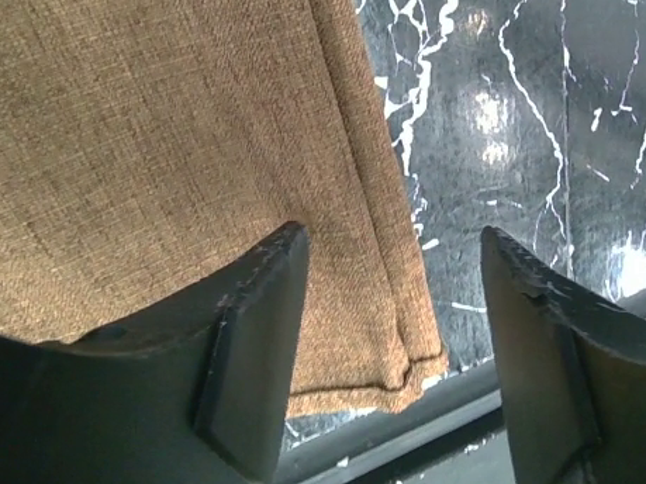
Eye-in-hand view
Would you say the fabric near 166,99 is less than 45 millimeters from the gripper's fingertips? No.
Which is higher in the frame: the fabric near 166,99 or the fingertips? The fabric near 166,99.
